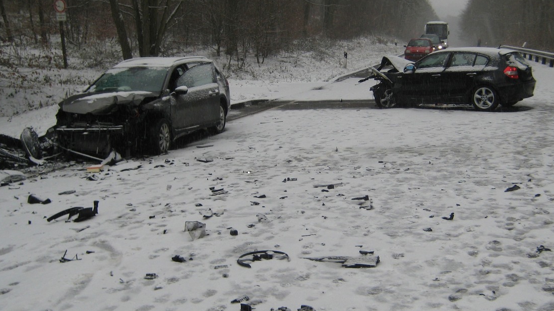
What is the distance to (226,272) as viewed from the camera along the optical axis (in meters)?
4.26

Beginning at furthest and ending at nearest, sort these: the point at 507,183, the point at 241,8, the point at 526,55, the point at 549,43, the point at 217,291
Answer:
the point at 549,43 → the point at 526,55 → the point at 241,8 → the point at 507,183 → the point at 217,291

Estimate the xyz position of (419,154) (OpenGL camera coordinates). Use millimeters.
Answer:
(2518, 23, -8643)

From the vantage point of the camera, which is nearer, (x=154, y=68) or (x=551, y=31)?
(x=154, y=68)

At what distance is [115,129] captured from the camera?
845cm

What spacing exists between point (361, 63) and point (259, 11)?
13.7 m

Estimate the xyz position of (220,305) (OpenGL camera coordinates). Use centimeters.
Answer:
(-43, -113, -368)

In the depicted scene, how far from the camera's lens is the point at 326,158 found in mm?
8562

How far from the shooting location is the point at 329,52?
4015cm

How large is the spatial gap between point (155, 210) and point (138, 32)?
50.5 feet

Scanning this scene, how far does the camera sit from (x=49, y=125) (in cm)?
1215

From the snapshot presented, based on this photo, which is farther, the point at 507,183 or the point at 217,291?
the point at 507,183

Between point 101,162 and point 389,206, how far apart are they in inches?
200

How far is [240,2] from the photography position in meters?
28.1

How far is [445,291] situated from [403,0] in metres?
62.1

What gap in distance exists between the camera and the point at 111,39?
27.4 m

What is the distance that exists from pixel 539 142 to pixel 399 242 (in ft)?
19.0

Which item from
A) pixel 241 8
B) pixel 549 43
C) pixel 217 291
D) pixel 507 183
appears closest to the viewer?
pixel 217 291

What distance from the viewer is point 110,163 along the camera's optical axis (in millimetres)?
8460

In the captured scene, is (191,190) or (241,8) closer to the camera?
(191,190)

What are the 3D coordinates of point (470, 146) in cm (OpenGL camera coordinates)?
(359, 16, -909)

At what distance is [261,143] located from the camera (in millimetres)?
10191

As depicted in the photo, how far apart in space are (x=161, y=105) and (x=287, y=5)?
24.0 m
